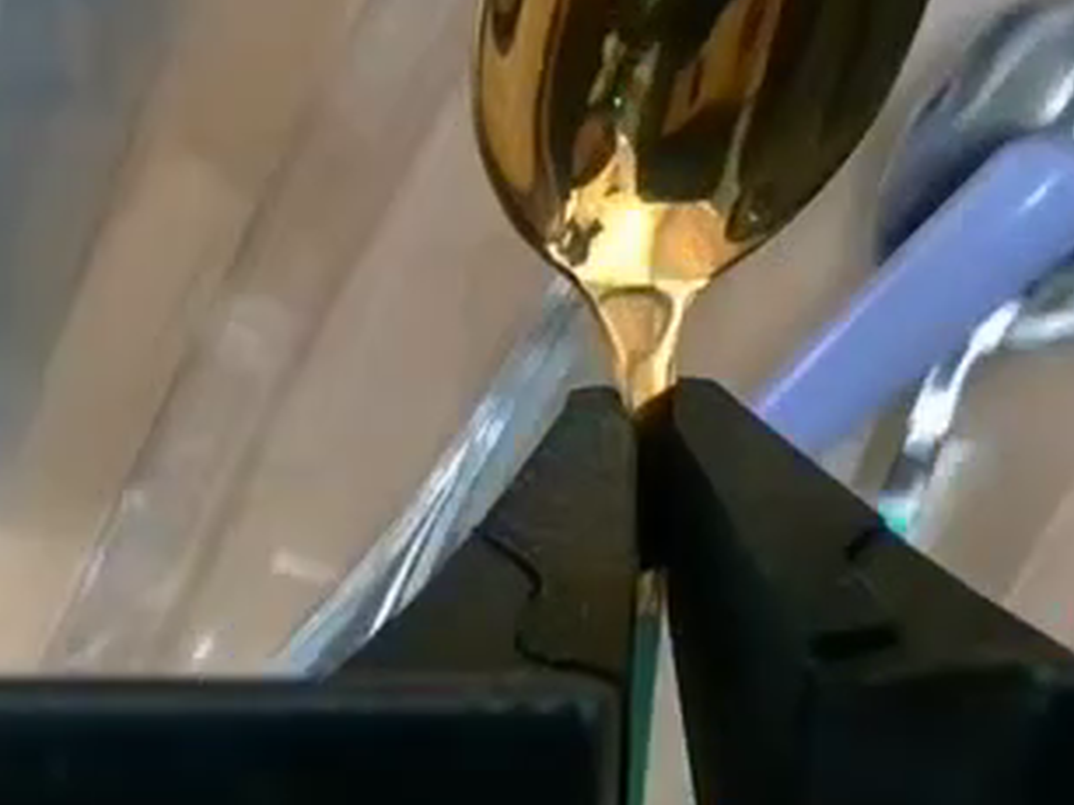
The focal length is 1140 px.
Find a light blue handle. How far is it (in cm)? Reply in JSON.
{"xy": [1016, 222], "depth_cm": 17.1}
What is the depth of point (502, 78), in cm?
9.7
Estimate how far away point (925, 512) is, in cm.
19.0
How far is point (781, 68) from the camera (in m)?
0.10
